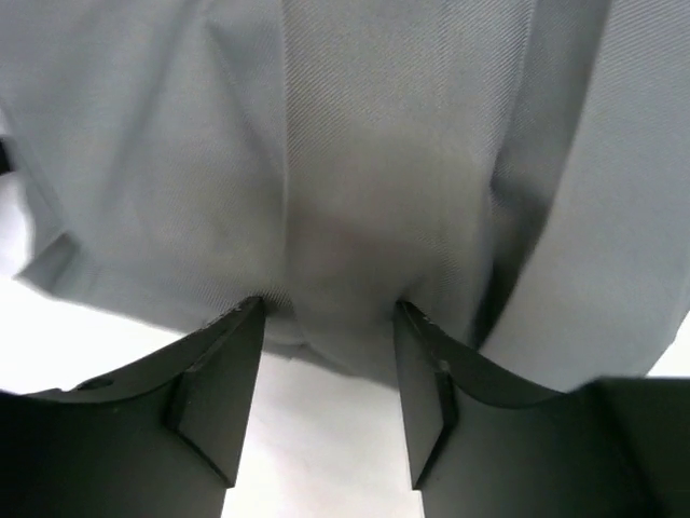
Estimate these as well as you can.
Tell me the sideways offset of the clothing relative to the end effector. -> My estimate is 0.042 m to the right.
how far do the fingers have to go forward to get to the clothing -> 0.017 m ahead.
